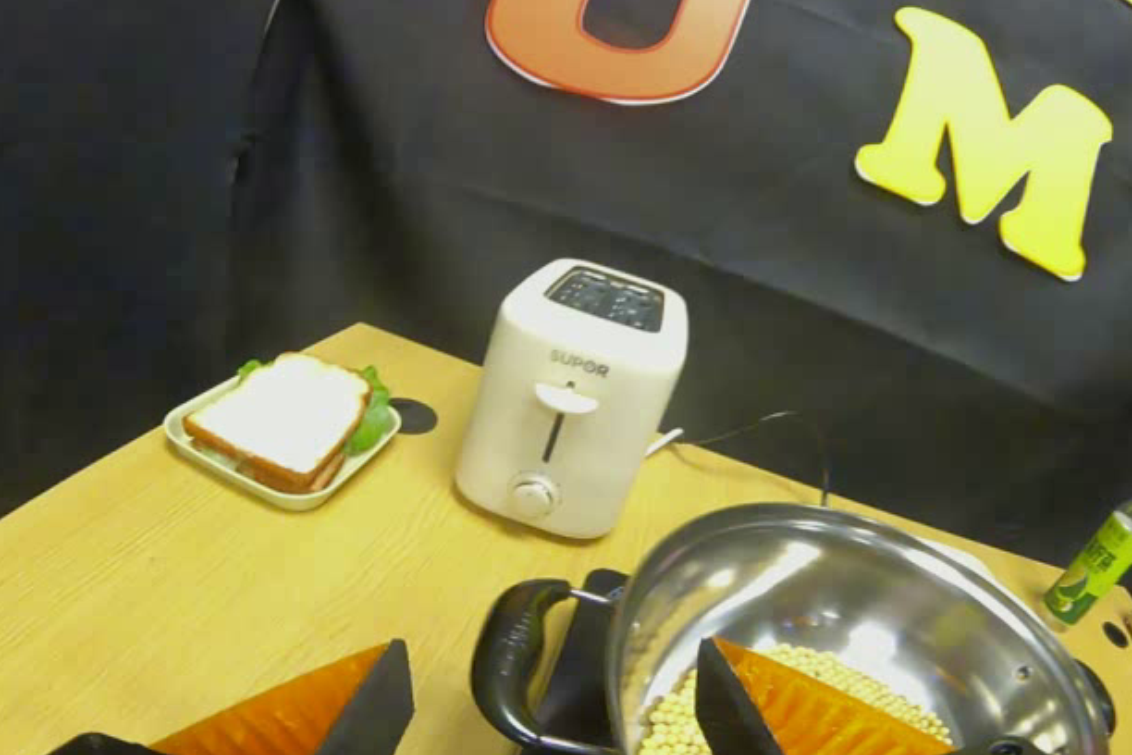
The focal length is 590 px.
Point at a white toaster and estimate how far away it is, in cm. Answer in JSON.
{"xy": [585, 354], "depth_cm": 32.5}
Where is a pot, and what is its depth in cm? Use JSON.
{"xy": [807, 576], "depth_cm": 26.9}
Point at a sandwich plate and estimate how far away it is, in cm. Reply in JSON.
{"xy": [206, 456], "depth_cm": 30.6}
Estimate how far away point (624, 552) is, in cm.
39.2
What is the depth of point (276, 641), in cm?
22.9
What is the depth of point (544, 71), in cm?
54.1
